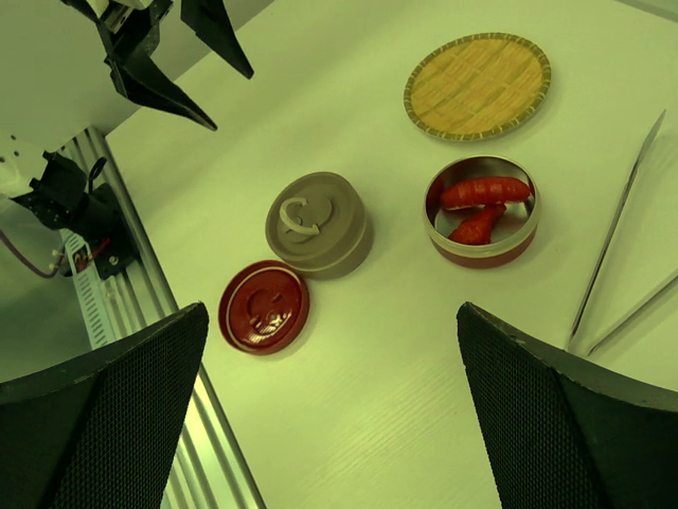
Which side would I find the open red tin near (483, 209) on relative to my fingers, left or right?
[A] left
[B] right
B
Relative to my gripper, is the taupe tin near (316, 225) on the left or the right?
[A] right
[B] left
B
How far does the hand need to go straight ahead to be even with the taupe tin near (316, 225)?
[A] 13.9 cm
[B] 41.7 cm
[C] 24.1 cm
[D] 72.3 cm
C
